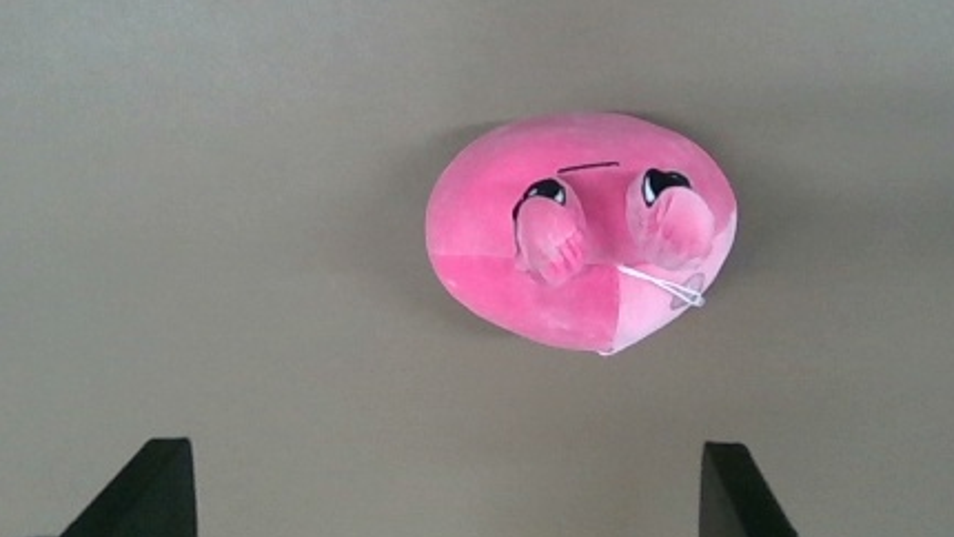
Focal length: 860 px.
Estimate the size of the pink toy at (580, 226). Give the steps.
Real span: about 17.0 cm
Endpoints: (445, 172), (711, 279)
Span in the image = sqrt((711 - 445)^2 + (279 - 172)^2) = 287 px
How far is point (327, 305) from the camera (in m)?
0.62
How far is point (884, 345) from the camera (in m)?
0.63
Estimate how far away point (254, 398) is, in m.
0.63
